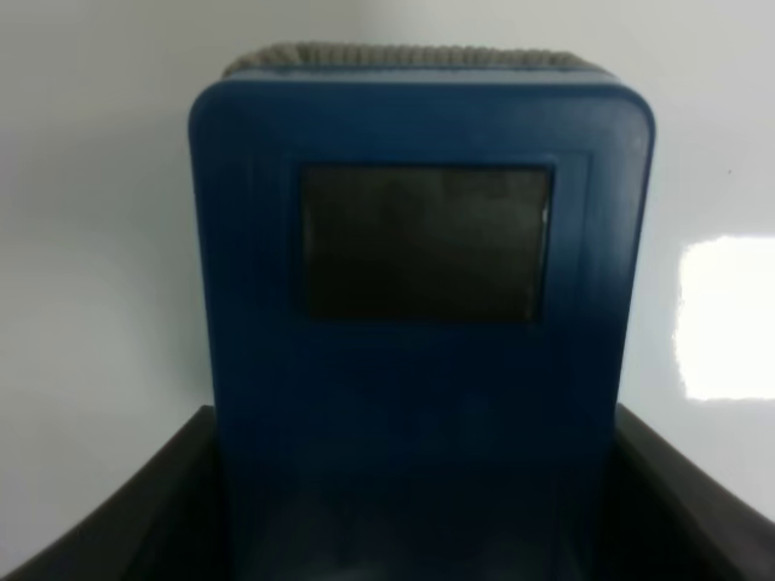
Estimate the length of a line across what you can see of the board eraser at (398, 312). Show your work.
Actual size ~ 5.3 cm
Endpoints: (207, 312), (627, 312)
Apparent size = 627 - 207 = 420 px
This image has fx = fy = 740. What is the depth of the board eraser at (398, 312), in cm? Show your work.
Depth = focal length * actual size / apparent size = 740 * 5.3 / 420 = 9.3 cm
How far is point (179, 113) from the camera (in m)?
0.173
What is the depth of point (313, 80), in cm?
8.5
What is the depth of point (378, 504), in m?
0.101
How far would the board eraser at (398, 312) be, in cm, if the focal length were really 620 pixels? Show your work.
Depth = focal length * actual size / apparent size = 620 * 5.3 / 420 = 7.8 cm
